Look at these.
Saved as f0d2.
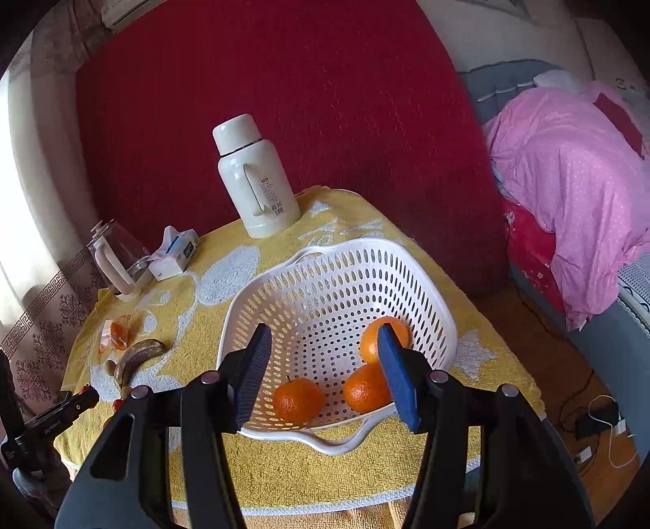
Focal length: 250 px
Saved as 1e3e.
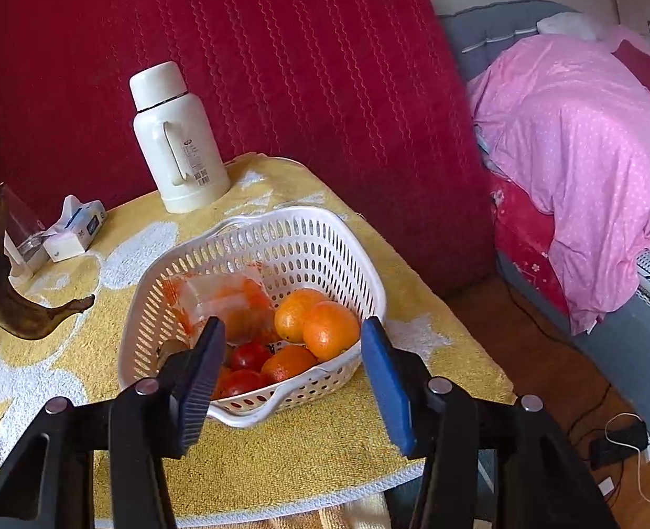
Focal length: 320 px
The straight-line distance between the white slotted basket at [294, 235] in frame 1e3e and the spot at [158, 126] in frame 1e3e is 30.8 centimeters.
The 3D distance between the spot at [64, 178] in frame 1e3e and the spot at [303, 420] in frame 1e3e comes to 103.8 centimeters.
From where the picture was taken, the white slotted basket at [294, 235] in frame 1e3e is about 26.9 centimeters away.
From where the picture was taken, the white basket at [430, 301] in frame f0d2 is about 16.1 centimeters away.
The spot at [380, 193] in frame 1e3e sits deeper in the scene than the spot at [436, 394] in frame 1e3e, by 90.2 centimeters.
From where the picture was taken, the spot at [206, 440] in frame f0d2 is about 4.8 centimeters away.
